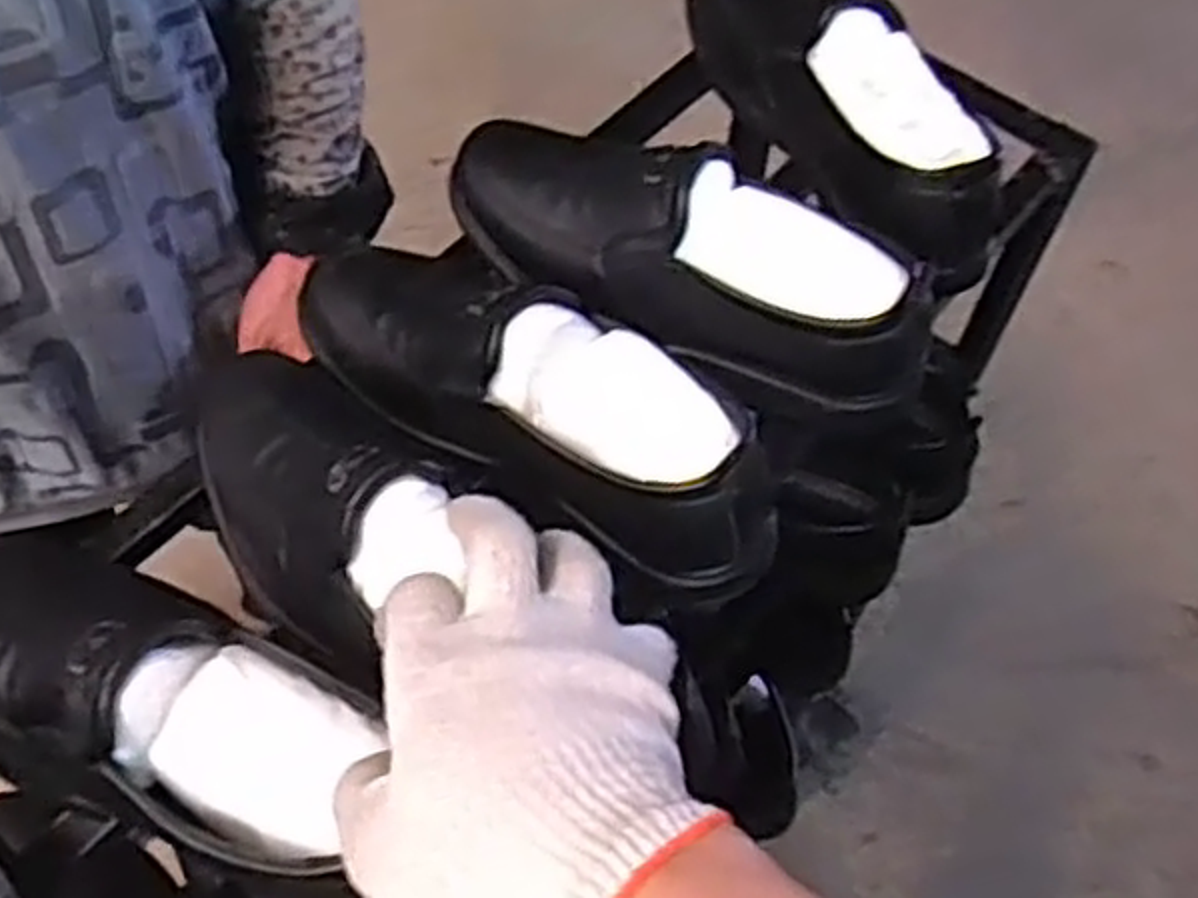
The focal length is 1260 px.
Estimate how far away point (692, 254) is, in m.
0.591
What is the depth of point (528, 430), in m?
0.547
